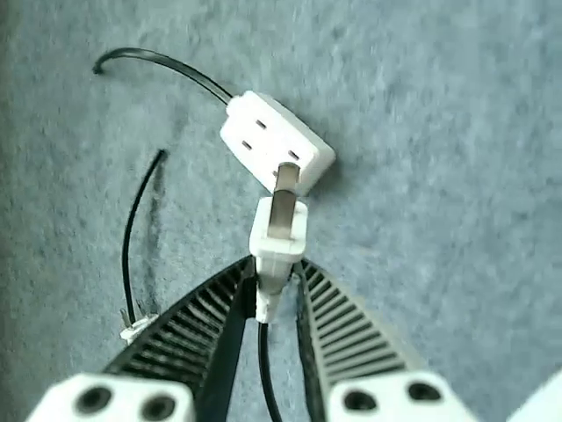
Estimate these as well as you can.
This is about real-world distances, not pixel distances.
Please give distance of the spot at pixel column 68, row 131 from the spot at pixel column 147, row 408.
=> 26 cm
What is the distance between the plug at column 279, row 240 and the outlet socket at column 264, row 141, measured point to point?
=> 8 cm
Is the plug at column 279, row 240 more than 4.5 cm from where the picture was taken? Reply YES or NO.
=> YES
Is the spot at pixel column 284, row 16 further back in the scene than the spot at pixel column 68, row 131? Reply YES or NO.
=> NO
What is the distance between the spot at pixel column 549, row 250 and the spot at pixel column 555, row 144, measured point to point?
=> 4 cm
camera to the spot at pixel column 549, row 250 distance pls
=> 14 cm
